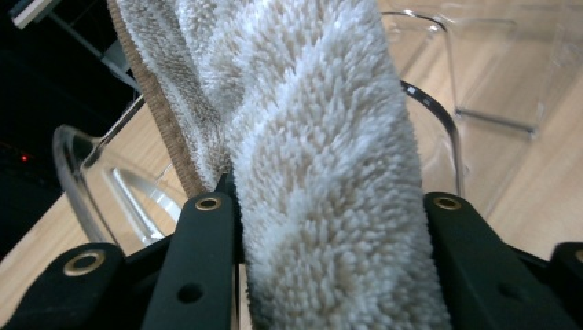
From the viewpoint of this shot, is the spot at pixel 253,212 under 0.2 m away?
yes
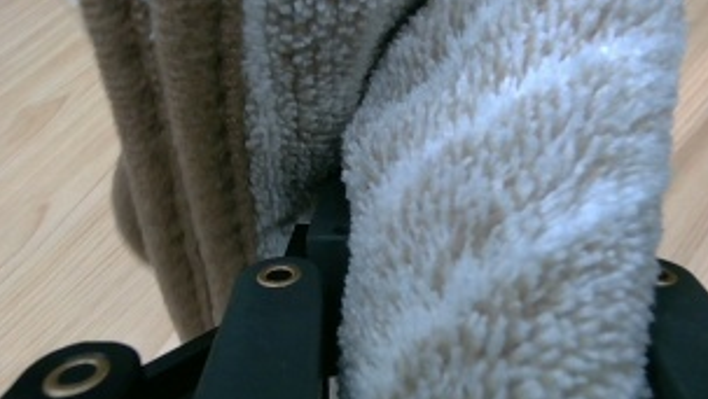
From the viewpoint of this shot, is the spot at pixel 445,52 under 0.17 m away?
yes
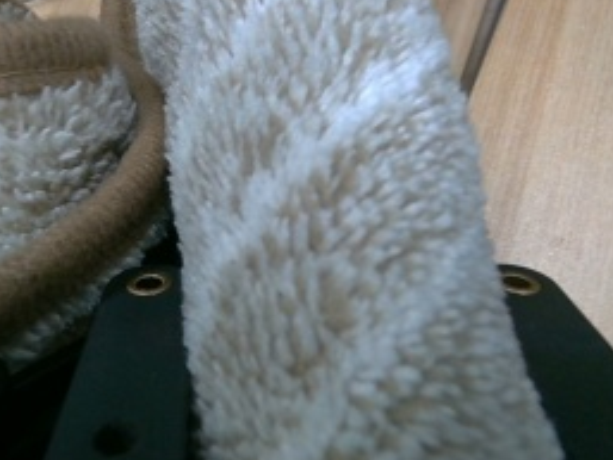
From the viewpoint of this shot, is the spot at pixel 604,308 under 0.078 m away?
no
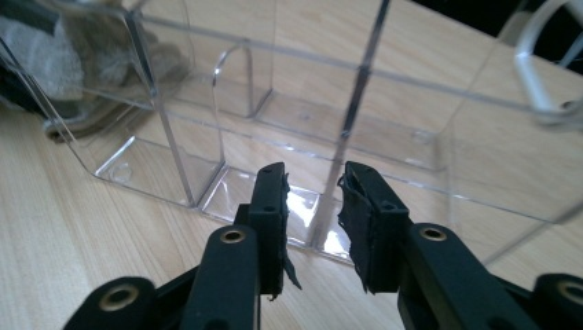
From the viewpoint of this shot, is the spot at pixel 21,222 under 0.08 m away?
no
